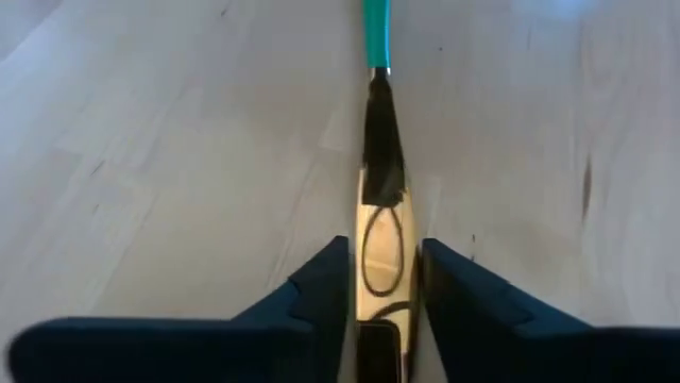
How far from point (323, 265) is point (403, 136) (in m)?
0.052

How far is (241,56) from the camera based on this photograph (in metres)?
0.128

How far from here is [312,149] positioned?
0.113m

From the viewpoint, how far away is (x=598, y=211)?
0.104 meters

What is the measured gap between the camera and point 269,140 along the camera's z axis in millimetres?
114

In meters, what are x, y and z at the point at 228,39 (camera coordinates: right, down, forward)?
(-0.044, -0.060, 0.131)

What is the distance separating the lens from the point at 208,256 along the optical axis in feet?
0.321

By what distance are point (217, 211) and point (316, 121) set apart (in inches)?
1.72

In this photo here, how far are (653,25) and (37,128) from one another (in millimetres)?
230

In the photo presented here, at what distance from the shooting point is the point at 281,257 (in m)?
0.099

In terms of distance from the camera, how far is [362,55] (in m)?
0.129

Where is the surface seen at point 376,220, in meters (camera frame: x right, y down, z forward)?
(0.009, 0.007, 0.097)

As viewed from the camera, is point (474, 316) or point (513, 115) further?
point (513, 115)

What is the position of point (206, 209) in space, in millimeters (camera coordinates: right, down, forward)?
(-41, 4, 103)

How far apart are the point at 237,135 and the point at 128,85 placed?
0.157 feet

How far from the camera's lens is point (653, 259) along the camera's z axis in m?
0.098

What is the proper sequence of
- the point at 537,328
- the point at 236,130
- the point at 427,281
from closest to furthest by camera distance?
the point at 537,328 < the point at 427,281 < the point at 236,130

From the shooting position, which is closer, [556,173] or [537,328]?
[537,328]

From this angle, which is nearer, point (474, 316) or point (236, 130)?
point (474, 316)

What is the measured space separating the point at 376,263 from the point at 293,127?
5.4 cm

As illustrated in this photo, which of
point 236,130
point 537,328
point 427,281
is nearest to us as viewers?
point 537,328

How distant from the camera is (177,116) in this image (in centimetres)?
11.9

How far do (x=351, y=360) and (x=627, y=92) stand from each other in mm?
133
